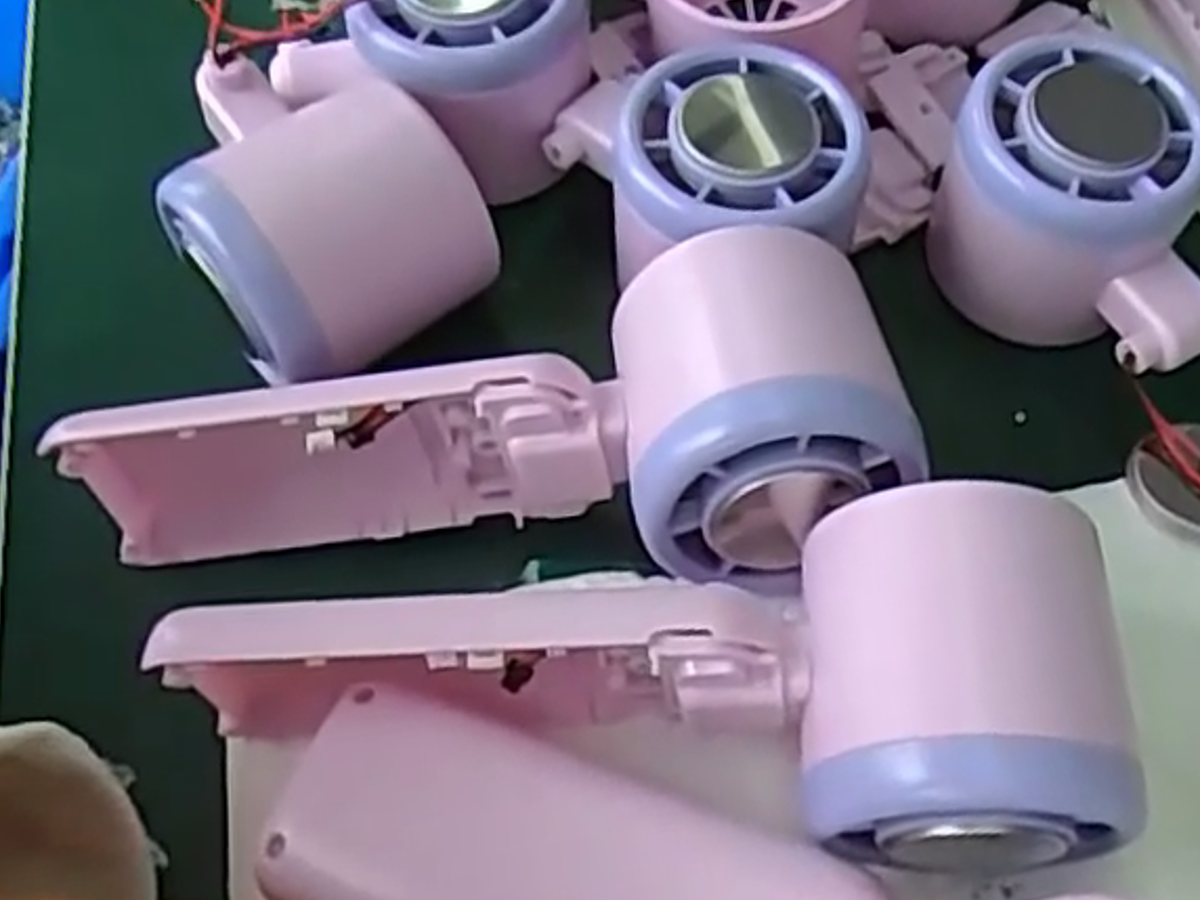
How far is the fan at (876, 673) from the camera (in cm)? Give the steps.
Edges: (144, 660), (1124, 660)
Physical span ≈ 17.2 cm
Apparent span = 1124 − 144 = 980 px
Focal length ≈ 1280 px
Depth = focal length × physical span / apparent span = 1280 × 17.2 / 980 = 22.5 cm
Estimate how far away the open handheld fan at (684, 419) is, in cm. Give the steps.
Edges: (121, 559), (887, 341)
Physical span ≈ 16.4 cm
Apparent span = √((887 − 121)² + (559 − 341)²) = 796 px
Depth = focal length × physical span / apparent span = 1280 × 16.4 / 796 = 26.4 cm
